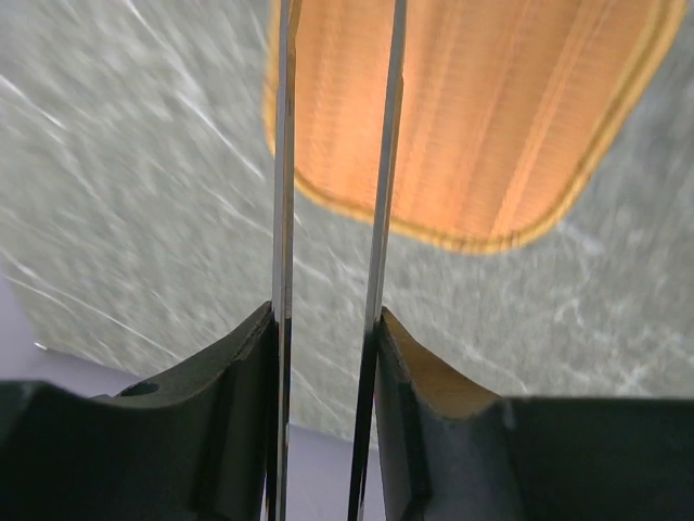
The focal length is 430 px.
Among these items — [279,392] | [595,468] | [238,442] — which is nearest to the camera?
[595,468]

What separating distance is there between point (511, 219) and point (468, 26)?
0.378 ft

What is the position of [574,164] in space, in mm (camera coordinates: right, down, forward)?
(130, -56, 240)

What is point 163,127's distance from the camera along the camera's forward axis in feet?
1.06

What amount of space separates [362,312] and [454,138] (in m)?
0.17

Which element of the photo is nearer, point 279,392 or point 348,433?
point 279,392

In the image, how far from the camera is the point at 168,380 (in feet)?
0.27

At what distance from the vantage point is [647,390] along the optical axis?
0.34 m

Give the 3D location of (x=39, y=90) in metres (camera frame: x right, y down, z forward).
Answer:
(-0.245, -0.138, 0.336)

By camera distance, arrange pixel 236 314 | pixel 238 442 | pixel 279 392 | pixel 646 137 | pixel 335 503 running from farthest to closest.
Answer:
1. pixel 335 503
2. pixel 236 314
3. pixel 646 137
4. pixel 279 392
5. pixel 238 442

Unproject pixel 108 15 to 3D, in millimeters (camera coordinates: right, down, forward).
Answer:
(-162, -169, 287)

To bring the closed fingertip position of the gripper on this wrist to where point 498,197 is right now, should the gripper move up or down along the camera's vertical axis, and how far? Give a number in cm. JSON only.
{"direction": "up", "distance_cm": 5.9}

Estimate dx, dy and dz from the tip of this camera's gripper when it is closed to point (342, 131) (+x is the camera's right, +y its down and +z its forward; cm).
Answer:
(0.4, -10.2, 12.3)

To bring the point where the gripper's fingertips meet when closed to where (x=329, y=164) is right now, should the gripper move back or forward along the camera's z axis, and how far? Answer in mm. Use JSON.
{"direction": "forward", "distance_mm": 135}

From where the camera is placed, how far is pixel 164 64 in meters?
0.29

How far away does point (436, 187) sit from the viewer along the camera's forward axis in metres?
0.28

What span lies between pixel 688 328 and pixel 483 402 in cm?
32.0

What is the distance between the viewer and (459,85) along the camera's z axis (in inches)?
9.62

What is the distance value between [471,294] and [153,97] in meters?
0.28

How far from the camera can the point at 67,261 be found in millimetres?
446

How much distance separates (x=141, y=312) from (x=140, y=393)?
0.43 metres

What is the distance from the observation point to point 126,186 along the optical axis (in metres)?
0.37

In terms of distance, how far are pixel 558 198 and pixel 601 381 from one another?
0.603 feet

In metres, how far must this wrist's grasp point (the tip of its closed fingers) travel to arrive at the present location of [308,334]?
0.26

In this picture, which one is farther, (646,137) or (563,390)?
(563,390)

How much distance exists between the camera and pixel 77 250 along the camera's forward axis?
0.43m

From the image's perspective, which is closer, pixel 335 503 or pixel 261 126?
pixel 261 126
